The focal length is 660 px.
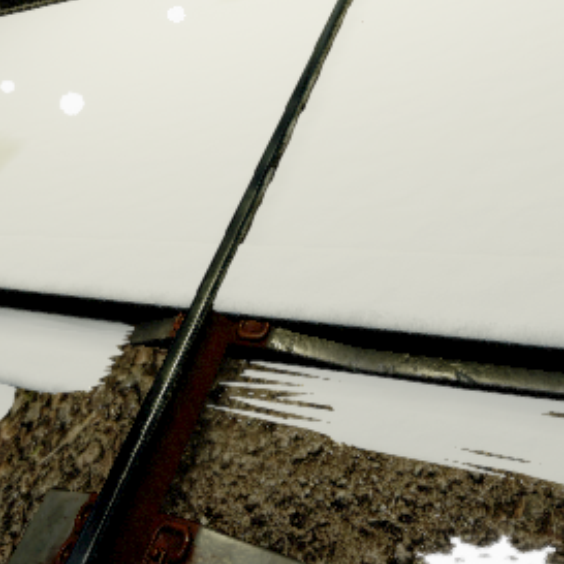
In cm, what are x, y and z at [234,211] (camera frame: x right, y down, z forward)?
(-25, -36, 326)

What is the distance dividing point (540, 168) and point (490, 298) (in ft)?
2.52

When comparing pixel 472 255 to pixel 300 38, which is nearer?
pixel 472 255

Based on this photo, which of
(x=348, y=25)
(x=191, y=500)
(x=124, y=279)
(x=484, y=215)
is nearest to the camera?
(x=191, y=500)

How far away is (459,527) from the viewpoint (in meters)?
2.24

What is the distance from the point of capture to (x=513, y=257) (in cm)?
259

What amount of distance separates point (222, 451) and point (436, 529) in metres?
0.75

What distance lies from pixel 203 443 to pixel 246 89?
2373 millimetres

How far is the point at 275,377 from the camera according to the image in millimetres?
2748

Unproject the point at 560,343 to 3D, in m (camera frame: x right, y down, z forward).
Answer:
(0.83, 0.16, 2.35)

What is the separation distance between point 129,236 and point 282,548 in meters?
1.66

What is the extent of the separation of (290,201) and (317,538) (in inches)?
58.1

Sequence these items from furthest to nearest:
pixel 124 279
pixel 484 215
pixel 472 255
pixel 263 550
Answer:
1. pixel 124 279
2. pixel 484 215
3. pixel 472 255
4. pixel 263 550

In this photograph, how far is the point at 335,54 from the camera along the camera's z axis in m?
4.14

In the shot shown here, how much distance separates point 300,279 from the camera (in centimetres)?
277

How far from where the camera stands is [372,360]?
2.67 meters

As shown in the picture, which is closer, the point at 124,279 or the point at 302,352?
the point at 302,352

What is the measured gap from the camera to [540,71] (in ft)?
11.2

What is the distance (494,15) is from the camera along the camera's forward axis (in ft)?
12.9

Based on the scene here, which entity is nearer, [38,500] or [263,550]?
[263,550]

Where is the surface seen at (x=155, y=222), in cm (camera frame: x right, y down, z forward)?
(-66, -32, 337)

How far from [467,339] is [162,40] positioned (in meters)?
3.84

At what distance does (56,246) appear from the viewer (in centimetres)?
338
